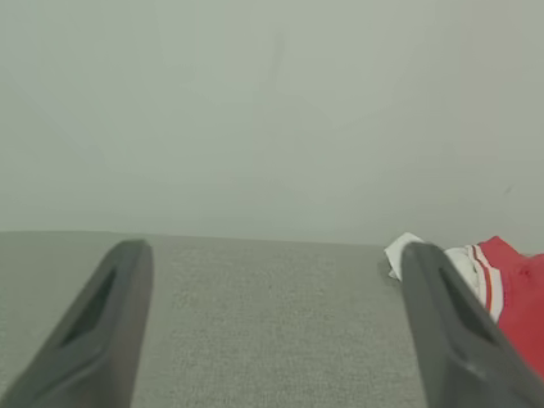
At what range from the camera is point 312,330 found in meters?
0.40

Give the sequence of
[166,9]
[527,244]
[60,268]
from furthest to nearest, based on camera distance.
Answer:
[527,244], [166,9], [60,268]

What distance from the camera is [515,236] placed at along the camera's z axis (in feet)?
2.37

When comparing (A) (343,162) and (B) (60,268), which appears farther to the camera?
(A) (343,162)

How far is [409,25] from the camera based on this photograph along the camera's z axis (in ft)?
2.11

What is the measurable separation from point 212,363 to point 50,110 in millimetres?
422

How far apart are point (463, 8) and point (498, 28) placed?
0.139ft

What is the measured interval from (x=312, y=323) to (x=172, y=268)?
0.422ft

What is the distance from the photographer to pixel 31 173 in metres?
0.70

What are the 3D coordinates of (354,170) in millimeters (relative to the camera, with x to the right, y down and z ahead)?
(92, -38, 696)

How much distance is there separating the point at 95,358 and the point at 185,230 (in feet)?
2.10

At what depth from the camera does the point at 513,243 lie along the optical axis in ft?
2.38

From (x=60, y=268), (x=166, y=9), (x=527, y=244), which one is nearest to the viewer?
(x=60, y=268)

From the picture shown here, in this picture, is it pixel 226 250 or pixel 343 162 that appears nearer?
pixel 226 250

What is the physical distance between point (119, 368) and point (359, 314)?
338 mm

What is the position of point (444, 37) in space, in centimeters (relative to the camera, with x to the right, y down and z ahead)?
(17.6, -16.9, 64.7)

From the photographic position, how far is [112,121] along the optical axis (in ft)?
2.22

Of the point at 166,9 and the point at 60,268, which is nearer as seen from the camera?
the point at 60,268

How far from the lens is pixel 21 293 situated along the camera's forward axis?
434 mm

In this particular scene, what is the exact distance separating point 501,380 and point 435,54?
617 mm

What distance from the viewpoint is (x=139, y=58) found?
654 mm

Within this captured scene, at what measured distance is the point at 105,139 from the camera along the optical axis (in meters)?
0.68

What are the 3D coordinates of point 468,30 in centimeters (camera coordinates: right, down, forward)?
(20.0, -17.6, 64.4)
